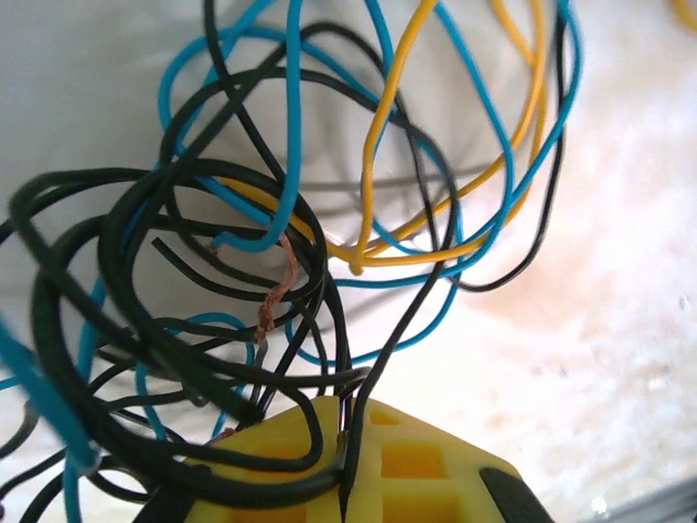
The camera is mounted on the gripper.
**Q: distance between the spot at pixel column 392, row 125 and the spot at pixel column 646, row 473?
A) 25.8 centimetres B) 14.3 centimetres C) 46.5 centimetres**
A

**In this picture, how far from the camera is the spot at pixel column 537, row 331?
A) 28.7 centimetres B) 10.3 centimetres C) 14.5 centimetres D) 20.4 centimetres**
C

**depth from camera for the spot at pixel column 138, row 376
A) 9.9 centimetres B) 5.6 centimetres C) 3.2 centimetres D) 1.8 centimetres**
A

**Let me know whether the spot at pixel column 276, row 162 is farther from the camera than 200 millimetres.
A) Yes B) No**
B

